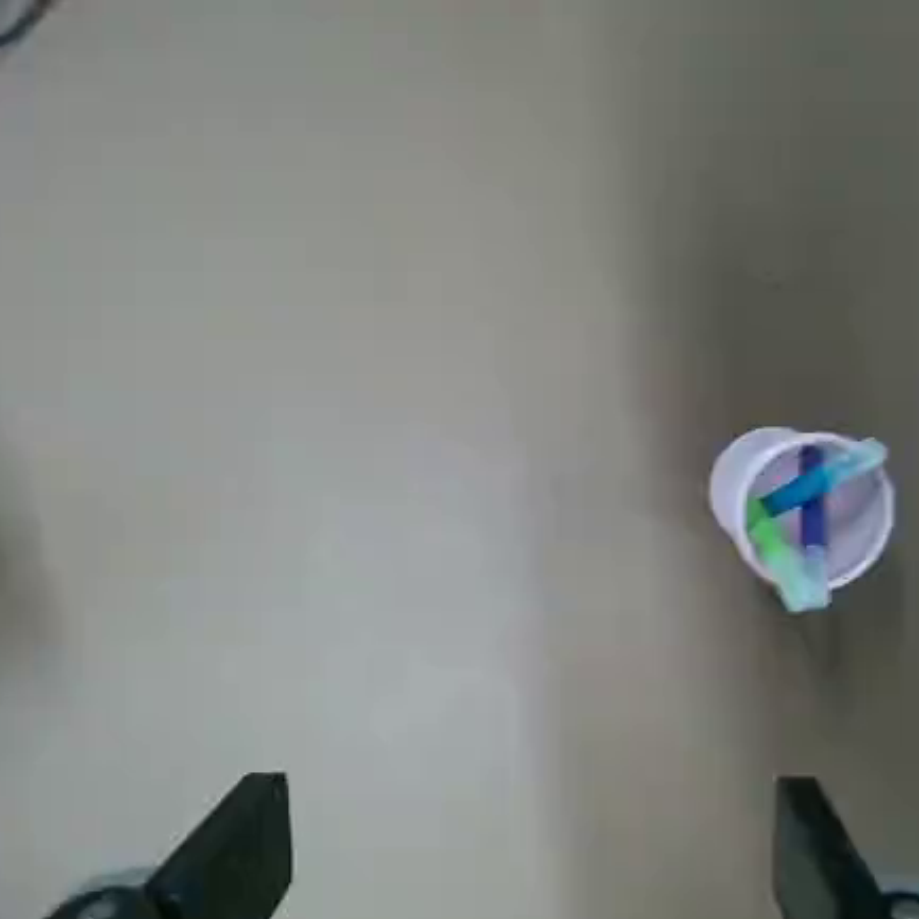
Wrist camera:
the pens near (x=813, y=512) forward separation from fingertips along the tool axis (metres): 0.348
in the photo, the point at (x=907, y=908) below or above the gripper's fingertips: below
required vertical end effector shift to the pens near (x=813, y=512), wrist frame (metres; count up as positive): +0.012
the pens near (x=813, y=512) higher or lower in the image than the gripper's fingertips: higher
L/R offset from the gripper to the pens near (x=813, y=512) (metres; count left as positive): -0.143
